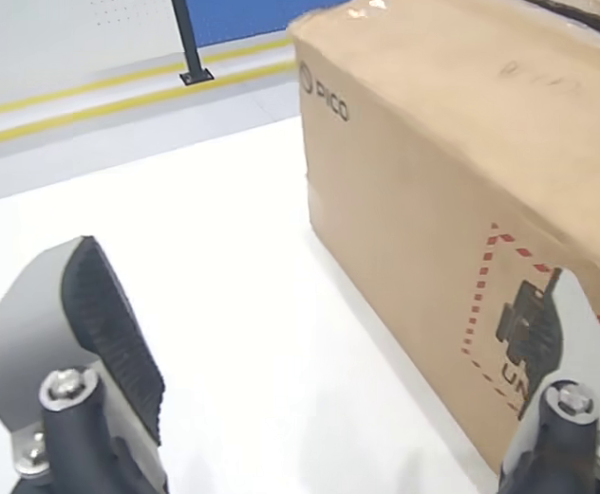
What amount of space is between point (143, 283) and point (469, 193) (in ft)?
0.91

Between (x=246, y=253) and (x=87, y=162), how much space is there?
1.52 m

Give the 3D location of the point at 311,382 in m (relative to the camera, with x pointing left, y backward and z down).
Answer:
(-0.008, -0.284, 0.085)

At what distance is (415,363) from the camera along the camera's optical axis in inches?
11.08

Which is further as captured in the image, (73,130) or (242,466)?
(73,130)

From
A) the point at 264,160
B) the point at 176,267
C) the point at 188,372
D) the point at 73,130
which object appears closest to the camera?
the point at 188,372

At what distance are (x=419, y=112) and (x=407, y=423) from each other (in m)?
0.18

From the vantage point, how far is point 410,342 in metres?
0.28

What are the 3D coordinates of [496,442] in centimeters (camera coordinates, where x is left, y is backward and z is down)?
(-10.0, -22.3, 10.0)

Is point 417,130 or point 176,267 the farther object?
point 176,267

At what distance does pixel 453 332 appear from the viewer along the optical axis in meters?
0.23

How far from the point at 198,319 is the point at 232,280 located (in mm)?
42

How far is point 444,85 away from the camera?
0.20 m

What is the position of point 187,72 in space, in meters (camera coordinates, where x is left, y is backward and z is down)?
(0.523, -2.135, -0.816)

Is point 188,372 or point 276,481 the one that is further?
point 188,372

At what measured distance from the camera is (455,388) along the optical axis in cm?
24.4

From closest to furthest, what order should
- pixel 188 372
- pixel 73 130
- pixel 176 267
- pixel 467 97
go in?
pixel 467 97
pixel 188 372
pixel 176 267
pixel 73 130

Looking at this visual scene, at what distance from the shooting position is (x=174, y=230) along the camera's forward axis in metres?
0.41

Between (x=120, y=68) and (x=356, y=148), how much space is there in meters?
2.09

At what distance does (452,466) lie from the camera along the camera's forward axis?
0.775 ft

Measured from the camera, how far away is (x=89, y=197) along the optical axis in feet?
1.50

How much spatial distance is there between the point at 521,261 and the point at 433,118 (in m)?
0.07

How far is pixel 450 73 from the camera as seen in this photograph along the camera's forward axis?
0.21 meters
